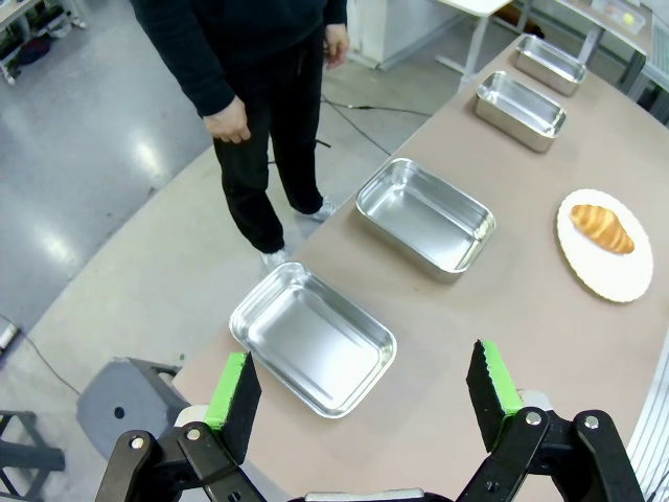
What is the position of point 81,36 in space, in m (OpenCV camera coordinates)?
(-2.460, -2.138, 2.634)

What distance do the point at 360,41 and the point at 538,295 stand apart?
202.6cm

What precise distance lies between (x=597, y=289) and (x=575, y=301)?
0.05 metres

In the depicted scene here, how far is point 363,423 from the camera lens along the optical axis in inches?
17.48

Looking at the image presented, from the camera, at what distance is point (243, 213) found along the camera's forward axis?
4.078ft

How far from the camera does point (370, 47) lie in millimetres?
2014

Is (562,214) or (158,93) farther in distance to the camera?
(158,93)

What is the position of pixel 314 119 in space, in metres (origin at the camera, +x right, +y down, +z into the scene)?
(-0.063, -0.417, 1.106)

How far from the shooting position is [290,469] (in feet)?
1.37

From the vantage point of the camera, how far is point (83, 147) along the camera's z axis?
190.3 centimetres

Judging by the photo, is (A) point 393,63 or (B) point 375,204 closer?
(B) point 375,204

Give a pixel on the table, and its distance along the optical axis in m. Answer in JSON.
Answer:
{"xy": [491, 302], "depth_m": 0.514}

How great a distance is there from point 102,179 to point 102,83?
102.6 centimetres

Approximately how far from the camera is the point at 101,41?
2515 millimetres

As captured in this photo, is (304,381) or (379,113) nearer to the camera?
(304,381)

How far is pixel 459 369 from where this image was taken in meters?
0.47

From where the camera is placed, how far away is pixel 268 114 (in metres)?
0.87

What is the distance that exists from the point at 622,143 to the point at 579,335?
1.698 ft
